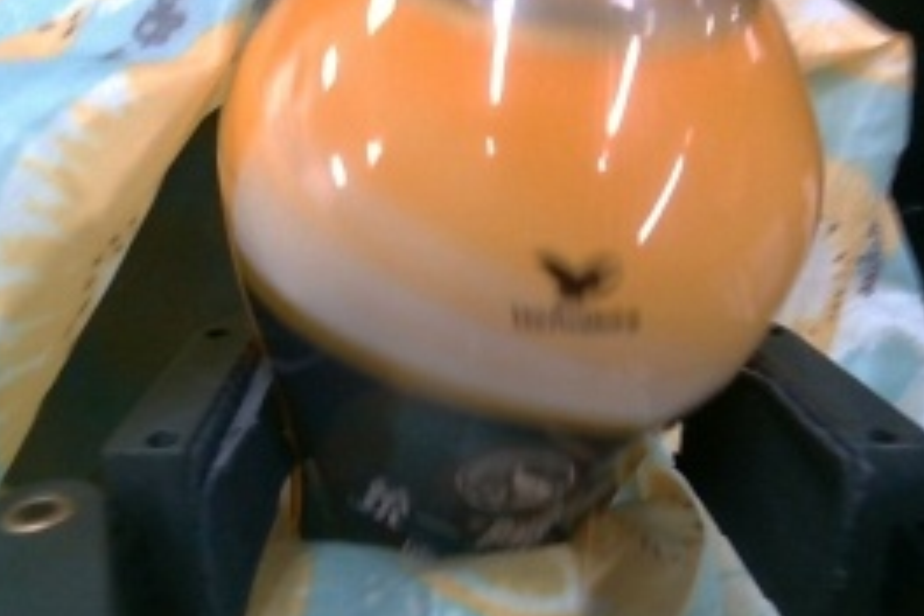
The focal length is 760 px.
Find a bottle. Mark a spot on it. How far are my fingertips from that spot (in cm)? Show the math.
Where the fingertips would meet: pixel (478, 365), depth ≈ 11.4 cm
Bottle: pixel (519, 152), depth ≈ 6.1 cm
Forward = object depth − fingertip depth = 6.1 − 11.4 = -5.3 cm
Right of the fingertips ≈ -0.1 cm
Down from the fingertips ≈ -2.0 cm
Total distance = √(forward² + right² + down²) = √((-5.3)² + (-0.1)² + (-2.0)²) = 5.7 cm
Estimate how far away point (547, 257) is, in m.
0.062
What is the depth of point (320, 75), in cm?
6.3
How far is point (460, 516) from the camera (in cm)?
8.2
